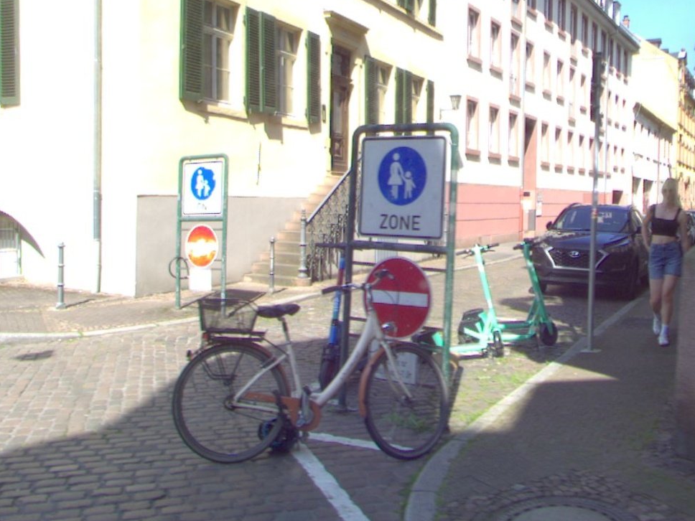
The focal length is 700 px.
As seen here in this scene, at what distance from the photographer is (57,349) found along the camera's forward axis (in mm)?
8145

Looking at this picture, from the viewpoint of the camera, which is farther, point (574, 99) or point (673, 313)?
point (574, 99)

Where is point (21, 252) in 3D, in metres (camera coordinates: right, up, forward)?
(-5.89, 0.16, 13.31)

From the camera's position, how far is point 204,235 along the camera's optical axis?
10.2 metres

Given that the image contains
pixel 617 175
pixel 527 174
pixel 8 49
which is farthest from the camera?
pixel 617 175

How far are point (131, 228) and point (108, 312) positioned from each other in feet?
5.37

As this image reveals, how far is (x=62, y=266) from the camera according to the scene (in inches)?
473

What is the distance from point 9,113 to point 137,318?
5043 millimetres

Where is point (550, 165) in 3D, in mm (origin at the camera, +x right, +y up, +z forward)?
(8934, 4014, 30234)

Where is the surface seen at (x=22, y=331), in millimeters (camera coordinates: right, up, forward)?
(-3845, -806, 8776)

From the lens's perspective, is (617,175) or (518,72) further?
(617,175)

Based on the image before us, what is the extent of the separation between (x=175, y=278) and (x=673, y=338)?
25.0ft

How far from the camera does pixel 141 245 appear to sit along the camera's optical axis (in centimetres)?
1113

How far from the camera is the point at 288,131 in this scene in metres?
14.3

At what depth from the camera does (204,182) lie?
10.2 m

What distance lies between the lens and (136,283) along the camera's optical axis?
11140 mm

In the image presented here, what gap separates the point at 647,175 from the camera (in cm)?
4906

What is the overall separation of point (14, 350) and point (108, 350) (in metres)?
1.00

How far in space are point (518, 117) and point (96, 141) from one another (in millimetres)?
19242

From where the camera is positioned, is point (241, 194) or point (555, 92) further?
point (555, 92)

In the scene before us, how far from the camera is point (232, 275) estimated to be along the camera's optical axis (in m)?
13.0

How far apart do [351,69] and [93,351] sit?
34.6ft

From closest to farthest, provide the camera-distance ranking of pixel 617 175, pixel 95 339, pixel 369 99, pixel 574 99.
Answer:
pixel 95 339 → pixel 369 99 → pixel 574 99 → pixel 617 175
